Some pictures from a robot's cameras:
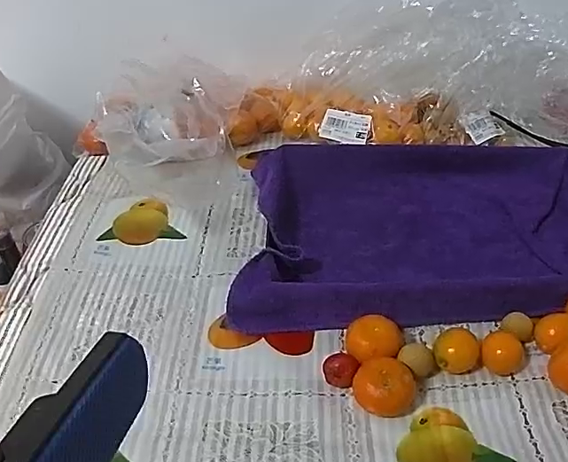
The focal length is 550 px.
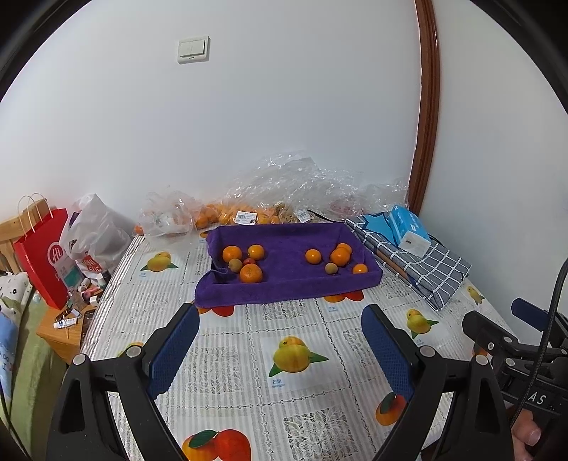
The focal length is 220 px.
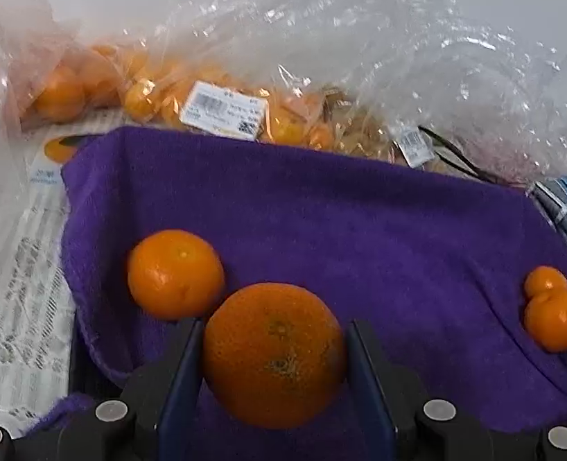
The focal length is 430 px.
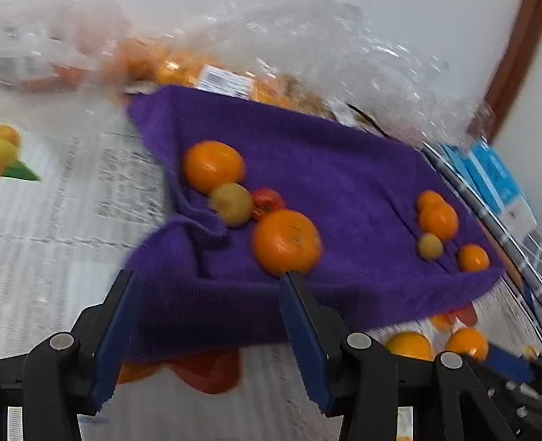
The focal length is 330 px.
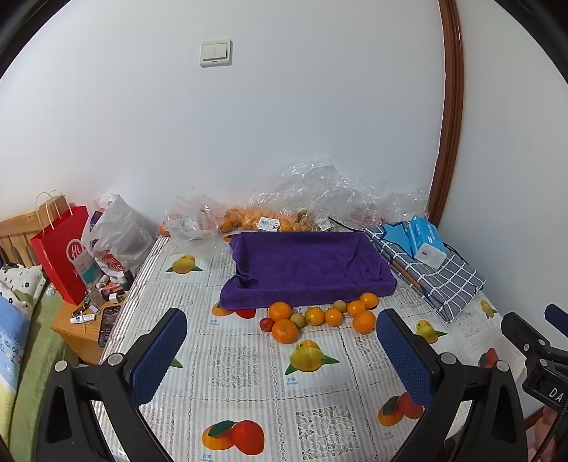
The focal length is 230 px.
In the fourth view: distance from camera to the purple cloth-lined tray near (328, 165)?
Approx. 0.333m

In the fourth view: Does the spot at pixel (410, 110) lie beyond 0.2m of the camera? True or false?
True

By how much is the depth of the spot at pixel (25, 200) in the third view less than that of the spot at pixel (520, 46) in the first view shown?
0.406m

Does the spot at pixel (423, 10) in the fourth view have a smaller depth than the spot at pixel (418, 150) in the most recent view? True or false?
True

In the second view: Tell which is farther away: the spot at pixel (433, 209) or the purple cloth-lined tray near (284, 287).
The spot at pixel (433, 209)

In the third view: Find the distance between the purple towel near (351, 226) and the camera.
Approx. 0.272m

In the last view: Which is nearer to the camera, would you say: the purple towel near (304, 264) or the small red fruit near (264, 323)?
The small red fruit

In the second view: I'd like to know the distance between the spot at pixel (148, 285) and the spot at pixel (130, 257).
Approx. 0.131m

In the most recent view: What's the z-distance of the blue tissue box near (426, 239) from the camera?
Approx. 0.501m

